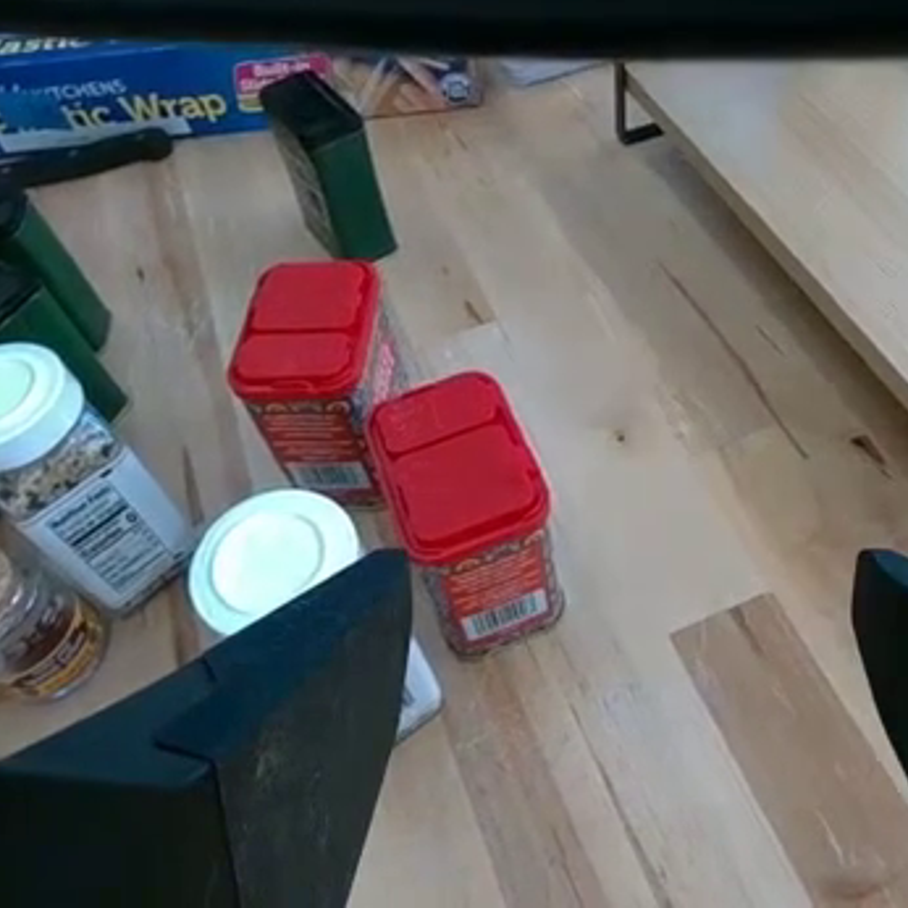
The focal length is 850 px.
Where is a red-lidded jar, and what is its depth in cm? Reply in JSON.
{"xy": [463, 476], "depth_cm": 26.3}
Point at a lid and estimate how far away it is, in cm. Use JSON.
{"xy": [282, 541], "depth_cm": 22.3}
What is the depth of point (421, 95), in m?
0.515
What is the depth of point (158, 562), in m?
0.325
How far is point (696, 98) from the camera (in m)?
0.439
